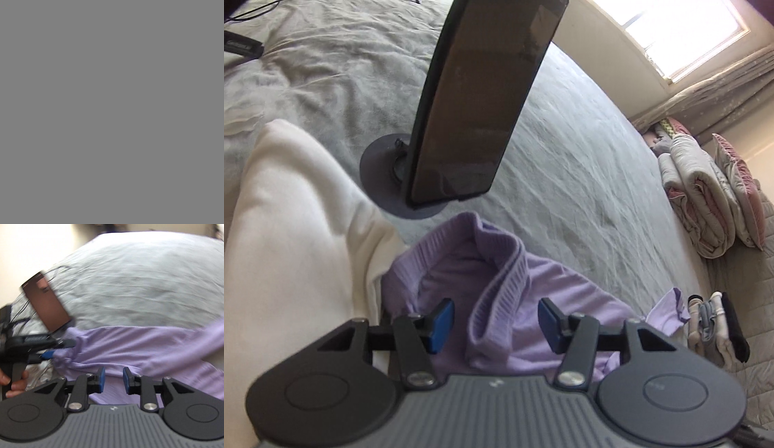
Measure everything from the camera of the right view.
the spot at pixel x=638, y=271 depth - 40.7 cm
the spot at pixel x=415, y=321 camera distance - 10.1 cm
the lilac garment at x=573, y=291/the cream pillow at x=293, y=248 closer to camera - The cream pillow
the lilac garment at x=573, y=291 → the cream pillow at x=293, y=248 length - 23.5 cm
